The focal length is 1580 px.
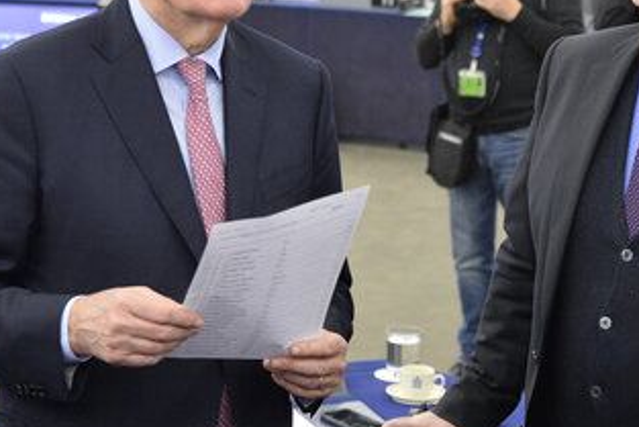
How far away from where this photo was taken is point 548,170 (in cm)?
194

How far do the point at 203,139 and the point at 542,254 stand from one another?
44cm

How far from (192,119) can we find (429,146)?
2.62 m

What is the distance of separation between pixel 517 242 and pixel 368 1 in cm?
606

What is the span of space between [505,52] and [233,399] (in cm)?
255

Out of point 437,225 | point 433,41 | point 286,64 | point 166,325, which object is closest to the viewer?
point 166,325

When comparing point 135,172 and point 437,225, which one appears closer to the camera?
point 135,172

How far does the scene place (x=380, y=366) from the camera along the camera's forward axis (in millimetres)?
3423

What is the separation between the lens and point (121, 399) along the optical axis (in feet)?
6.31

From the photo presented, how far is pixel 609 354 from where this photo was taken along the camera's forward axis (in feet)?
6.01

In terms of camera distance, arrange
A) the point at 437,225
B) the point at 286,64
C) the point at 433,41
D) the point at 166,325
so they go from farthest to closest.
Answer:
the point at 437,225 > the point at 433,41 > the point at 286,64 > the point at 166,325

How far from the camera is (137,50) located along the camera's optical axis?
6.39ft

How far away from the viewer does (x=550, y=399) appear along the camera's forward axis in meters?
1.93

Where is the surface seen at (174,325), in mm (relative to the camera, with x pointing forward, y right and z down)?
(1736, -155, 121)

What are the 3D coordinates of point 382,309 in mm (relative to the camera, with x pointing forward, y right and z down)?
(5700, 228, 344)

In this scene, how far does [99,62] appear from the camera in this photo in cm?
194

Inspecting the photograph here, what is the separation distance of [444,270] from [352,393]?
117 inches

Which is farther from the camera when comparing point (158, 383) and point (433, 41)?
point (433, 41)

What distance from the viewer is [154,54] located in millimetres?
1959

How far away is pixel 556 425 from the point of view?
6.33 ft

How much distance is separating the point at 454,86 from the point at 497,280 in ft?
8.03

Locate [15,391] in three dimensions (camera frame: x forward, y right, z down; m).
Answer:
(1.93, -0.36, 0.21)

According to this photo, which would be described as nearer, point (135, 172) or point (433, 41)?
point (135, 172)
